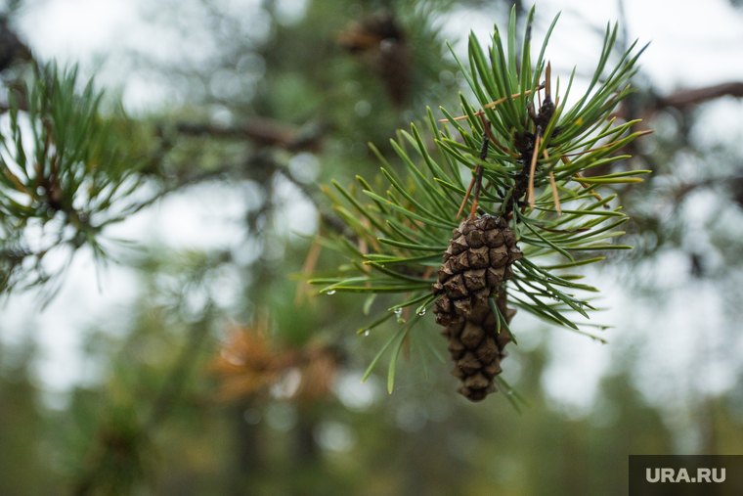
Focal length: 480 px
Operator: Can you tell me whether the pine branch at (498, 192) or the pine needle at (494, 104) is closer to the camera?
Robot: the pine needle
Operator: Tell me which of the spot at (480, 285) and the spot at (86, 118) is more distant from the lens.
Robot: the spot at (86, 118)
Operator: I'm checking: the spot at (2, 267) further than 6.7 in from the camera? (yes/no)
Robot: yes
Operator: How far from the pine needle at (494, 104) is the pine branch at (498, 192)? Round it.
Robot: around 2 in
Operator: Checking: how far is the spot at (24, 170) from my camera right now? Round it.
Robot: around 9 in
